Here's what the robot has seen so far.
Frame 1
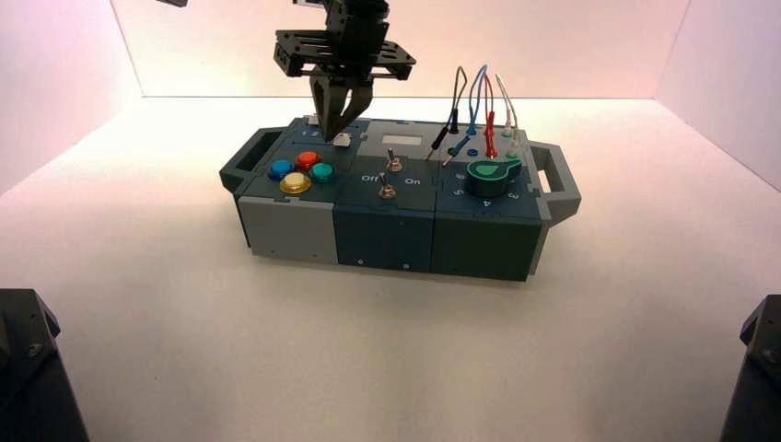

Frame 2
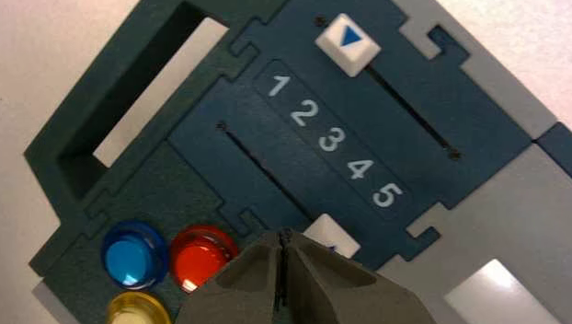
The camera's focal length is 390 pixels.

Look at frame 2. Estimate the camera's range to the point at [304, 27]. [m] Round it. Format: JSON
{"result_m": 0.15}
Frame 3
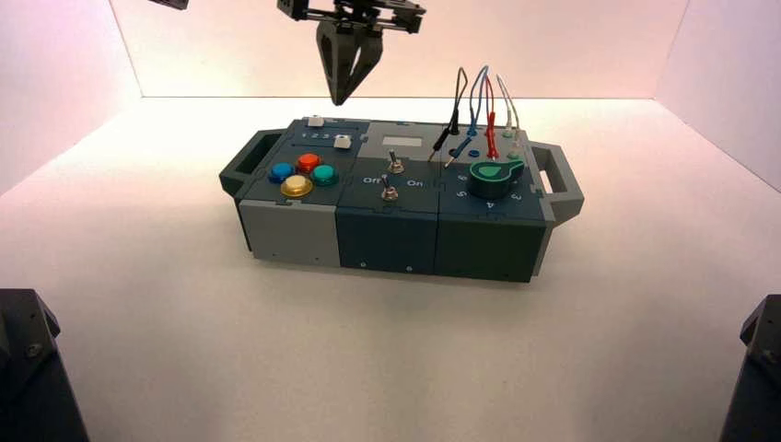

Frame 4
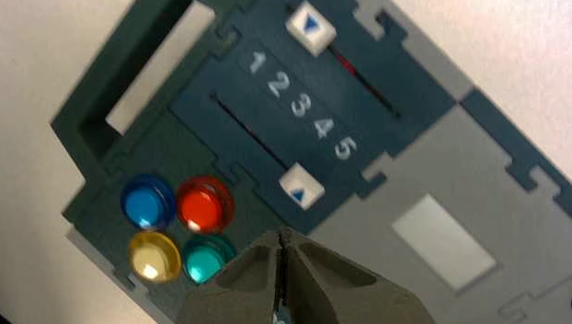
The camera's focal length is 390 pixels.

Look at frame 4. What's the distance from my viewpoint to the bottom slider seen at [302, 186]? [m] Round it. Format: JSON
{"result_m": 0.19}
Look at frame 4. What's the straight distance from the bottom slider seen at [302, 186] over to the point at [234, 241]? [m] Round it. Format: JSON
{"result_m": 0.06}
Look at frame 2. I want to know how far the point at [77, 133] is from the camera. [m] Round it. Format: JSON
{"result_m": 0.17}
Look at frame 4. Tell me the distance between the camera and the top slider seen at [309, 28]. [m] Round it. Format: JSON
{"result_m": 0.17}
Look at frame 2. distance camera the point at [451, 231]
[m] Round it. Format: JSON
{"result_m": 0.15}
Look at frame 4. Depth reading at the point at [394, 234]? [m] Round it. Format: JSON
{"result_m": 0.20}
